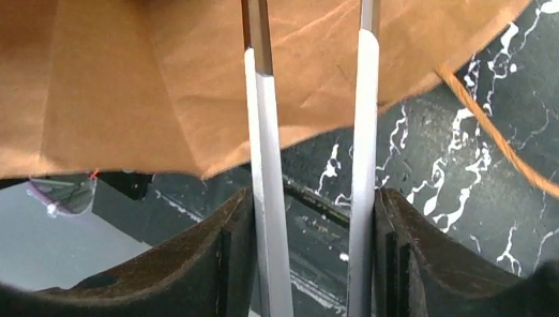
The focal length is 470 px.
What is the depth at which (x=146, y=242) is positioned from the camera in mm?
464

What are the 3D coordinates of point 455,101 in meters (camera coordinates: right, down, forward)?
(0.118, -0.038, 0.297)

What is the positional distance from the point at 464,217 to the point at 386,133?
0.081 m

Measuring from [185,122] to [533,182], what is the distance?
22.1 centimetres

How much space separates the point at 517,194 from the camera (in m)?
0.293

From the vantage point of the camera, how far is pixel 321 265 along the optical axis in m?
0.381

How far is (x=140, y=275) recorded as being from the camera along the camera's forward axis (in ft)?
0.269

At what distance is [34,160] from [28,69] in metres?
0.045

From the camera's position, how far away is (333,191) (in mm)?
358

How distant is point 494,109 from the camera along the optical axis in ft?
0.941

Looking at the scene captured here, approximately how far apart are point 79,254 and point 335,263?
0.287 m

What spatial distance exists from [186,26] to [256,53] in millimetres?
147

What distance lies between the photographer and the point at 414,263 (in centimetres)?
8.4

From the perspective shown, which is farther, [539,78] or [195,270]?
[539,78]

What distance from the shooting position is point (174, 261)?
3.54 inches

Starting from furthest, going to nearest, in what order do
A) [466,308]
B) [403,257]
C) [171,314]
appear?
[403,257] > [171,314] > [466,308]

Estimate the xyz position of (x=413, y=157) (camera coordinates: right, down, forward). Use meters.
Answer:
(0.096, 0.000, 0.321)

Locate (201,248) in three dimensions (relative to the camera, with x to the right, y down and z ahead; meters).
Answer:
(-0.015, 0.018, 0.096)

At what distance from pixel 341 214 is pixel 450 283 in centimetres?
29.2

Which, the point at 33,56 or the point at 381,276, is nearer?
the point at 381,276

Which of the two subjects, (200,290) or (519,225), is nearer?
(200,290)

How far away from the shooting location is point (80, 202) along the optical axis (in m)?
0.493

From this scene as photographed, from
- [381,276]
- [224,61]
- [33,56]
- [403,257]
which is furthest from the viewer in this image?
[224,61]
